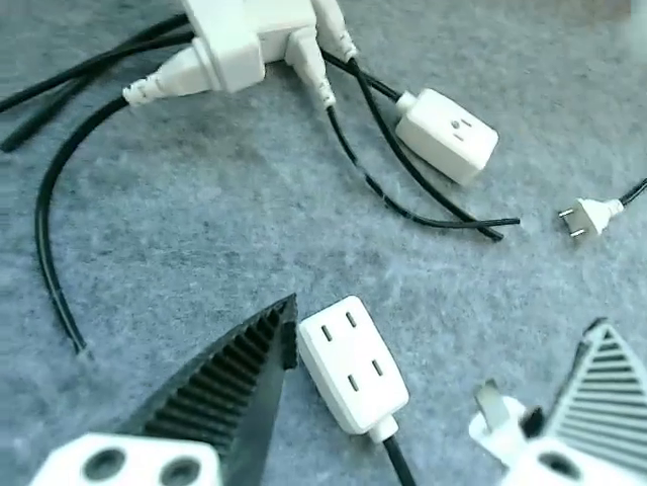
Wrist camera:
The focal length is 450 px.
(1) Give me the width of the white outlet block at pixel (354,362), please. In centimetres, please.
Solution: ~3.2 centimetres
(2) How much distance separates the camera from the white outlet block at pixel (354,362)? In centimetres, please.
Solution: ~18.3 centimetres
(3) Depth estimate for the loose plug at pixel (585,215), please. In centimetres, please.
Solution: ~25.4 centimetres
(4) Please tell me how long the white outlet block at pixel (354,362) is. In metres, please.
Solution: ~0.056 metres
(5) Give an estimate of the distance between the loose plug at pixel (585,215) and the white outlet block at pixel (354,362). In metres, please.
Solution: ~0.164 metres
